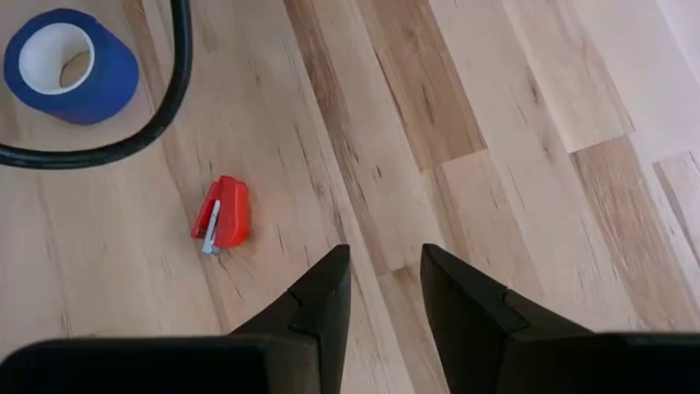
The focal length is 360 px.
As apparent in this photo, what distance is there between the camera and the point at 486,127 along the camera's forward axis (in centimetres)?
21.4

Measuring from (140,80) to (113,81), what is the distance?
0.02 metres

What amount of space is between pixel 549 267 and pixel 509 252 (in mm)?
24

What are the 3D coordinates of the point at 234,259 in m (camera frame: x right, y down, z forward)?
(-0.071, 0.037, 0.207)

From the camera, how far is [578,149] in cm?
21.1

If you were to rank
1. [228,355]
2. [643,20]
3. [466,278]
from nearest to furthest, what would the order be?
[228,355], [466,278], [643,20]

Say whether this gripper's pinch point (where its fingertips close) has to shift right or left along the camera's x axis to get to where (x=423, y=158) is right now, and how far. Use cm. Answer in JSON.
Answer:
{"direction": "right", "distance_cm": 3.0}

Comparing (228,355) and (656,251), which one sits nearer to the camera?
(228,355)

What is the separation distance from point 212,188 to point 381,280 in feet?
0.35

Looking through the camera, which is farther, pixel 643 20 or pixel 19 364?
pixel 643 20

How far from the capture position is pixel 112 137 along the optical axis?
0.22m

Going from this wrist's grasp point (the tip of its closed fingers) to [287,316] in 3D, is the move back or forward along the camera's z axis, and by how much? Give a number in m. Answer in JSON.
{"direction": "back", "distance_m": 0.046}

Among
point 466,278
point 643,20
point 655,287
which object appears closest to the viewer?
point 466,278

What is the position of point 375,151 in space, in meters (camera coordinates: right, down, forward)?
(0.012, -0.028, 0.214)

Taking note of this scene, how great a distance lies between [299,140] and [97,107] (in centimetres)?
12.1

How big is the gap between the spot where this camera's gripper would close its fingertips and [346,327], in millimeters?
27

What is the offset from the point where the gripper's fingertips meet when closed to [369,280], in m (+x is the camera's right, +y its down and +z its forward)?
(-0.003, 0.029, 0.094)

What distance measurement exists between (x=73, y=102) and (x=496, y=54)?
25.1cm

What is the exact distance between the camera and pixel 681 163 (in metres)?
0.21

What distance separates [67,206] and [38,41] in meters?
0.10

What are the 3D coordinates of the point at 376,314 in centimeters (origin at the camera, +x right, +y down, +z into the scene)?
(1.2, 6.6, 20.1)

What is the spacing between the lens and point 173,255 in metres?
0.21

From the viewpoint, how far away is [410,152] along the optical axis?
213 mm

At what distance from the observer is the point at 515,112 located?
215 millimetres

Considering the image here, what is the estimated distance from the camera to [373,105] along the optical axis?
0.22 meters

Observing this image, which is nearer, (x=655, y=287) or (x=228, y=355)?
(x=228, y=355)

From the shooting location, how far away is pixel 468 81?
0.22 meters
